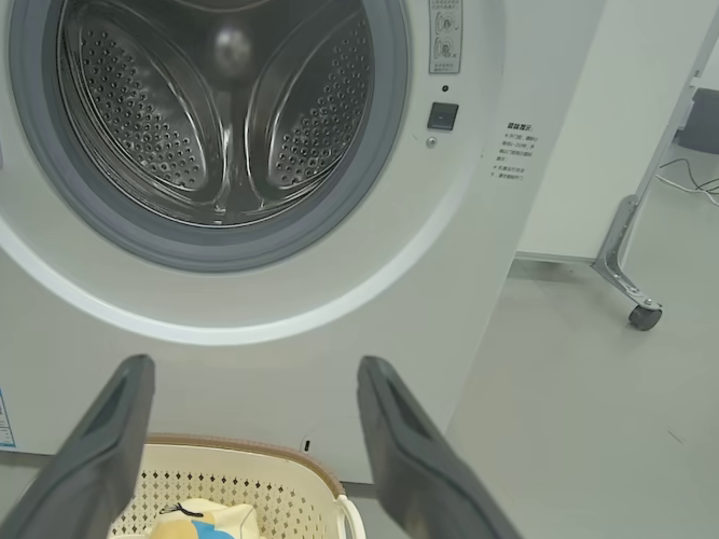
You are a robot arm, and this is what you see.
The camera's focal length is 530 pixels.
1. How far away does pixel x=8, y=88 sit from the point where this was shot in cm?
approx. 40.1 cm
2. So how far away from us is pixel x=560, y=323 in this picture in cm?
approx. 120.1 cm
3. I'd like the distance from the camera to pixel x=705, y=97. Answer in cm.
approx. 316.4 cm
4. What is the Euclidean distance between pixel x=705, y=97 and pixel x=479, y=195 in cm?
approx. 326.0 cm
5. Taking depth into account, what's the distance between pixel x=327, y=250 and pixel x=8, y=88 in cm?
approx. 31.7 cm
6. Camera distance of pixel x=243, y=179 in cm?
approx. 50.4 cm
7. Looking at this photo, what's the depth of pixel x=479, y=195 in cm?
approx. 49.5 cm
